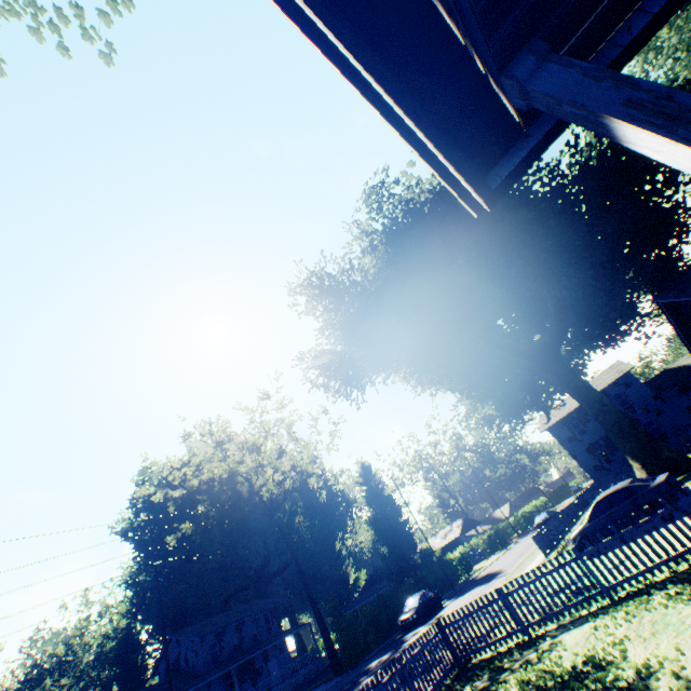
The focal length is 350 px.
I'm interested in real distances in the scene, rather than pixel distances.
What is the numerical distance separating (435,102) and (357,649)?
33.5 metres

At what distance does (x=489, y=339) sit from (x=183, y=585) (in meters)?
65.1

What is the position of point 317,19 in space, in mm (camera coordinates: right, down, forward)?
(-152, -1791, 1901)

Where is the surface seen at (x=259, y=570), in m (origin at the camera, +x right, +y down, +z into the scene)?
(-13.63, 35.73, 54.84)

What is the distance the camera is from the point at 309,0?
1.84 meters

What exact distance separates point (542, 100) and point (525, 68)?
21cm

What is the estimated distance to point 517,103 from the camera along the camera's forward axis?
7.25ft

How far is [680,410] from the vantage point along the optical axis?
33.1 m

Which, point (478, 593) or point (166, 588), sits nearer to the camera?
point (478, 593)

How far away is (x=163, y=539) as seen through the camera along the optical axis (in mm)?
52594

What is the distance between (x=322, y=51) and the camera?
2068mm

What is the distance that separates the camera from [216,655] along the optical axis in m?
36.5

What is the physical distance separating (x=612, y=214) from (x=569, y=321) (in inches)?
293

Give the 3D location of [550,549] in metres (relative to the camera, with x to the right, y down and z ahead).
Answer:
(12.25, 12.19, 20.69)

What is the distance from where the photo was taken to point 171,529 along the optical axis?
5103 centimetres

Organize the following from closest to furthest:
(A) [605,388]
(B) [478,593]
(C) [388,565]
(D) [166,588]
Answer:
(B) [478,593]
(A) [605,388]
(C) [388,565]
(D) [166,588]

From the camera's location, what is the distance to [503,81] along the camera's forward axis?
6.96 feet

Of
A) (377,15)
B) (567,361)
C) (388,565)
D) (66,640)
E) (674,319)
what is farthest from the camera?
(66,640)

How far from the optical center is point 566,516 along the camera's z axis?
27078 mm

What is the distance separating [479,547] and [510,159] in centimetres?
7677

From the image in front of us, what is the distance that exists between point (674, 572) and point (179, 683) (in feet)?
148

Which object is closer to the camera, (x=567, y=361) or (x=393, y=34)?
(x=393, y=34)

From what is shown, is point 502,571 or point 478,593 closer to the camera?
point 478,593
